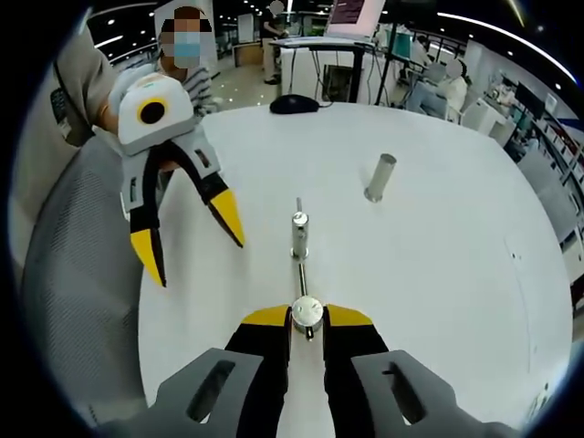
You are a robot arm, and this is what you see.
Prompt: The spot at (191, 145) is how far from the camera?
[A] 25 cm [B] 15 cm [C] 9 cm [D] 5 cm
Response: [B] 15 cm

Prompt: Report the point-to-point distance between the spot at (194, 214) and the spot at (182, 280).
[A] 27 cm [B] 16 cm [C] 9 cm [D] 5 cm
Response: [C] 9 cm

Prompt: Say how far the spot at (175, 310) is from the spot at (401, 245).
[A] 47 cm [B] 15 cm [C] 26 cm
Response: [C] 26 cm

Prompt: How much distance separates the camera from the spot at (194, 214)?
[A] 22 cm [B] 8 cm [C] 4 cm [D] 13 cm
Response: [A] 22 cm

